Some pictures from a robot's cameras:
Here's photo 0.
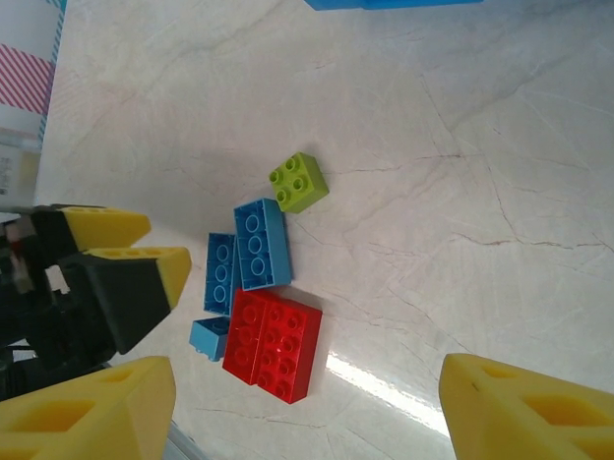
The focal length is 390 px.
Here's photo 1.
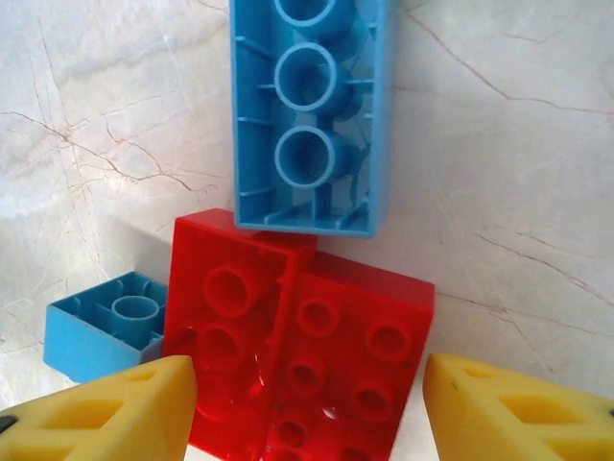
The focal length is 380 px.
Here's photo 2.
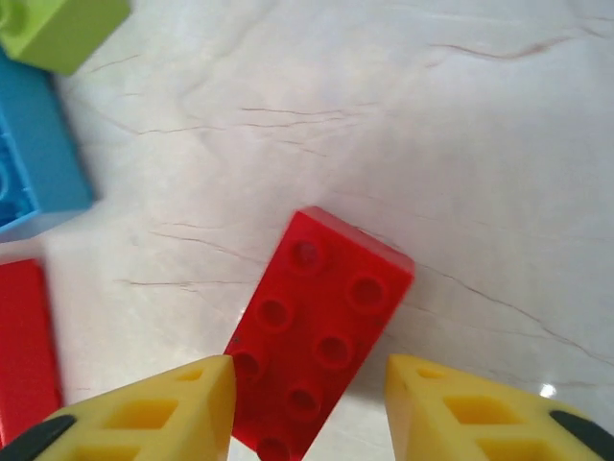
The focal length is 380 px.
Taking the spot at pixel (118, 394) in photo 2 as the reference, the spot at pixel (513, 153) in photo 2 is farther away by 2 centimeters.
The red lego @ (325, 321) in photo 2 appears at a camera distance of 9 centimeters.
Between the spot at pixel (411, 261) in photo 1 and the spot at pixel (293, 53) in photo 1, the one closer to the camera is the spot at pixel (293, 53) in photo 1.
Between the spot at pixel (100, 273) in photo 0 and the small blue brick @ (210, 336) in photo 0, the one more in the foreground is the spot at pixel (100, 273) in photo 0.
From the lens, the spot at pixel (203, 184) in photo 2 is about 11 centimeters away.
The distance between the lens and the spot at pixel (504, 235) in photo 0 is 21 centimeters.
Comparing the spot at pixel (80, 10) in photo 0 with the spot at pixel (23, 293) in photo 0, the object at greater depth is the spot at pixel (80, 10) in photo 0.
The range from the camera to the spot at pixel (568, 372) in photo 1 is 9 centimeters.
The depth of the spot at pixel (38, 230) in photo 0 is 26 centimeters.
